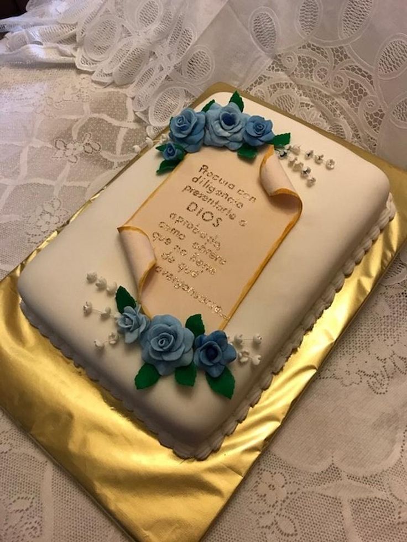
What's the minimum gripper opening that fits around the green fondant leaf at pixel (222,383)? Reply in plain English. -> Around 2.4 cm, I'd say.
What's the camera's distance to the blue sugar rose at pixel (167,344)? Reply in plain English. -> Its depth is about 75.9 cm.
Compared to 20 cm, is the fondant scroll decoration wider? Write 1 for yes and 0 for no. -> 0
